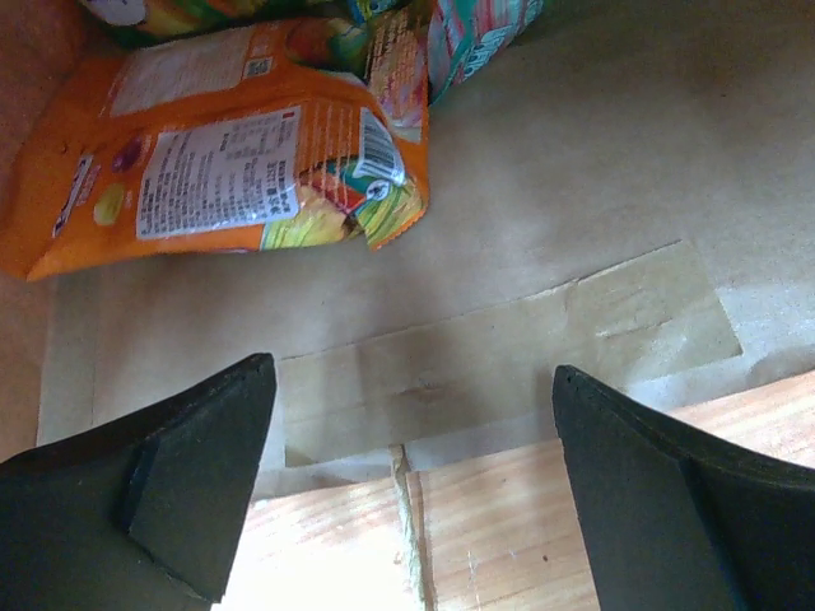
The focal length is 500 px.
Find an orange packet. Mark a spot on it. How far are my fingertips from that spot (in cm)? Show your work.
Where the fingertips would meet: pixel (412, 372), depth: about 14.9 cm
Orange packet: pixel (275, 134), depth: about 18.2 cm
Forward = object depth - fingertip depth = 18.2 - 14.9 = 3.3 cm
Right of the fingertips: about -5.0 cm
Down from the fingertips: about -8.3 cm
Total distance = sqrt(forward^2 + right^2 + down^2) = sqrt(3.3^2 + (-5.0)^2 + (-8.3)^2) = 10.2 cm
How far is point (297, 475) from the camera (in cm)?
17.8
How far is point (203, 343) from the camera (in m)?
0.201
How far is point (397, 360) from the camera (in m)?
0.182
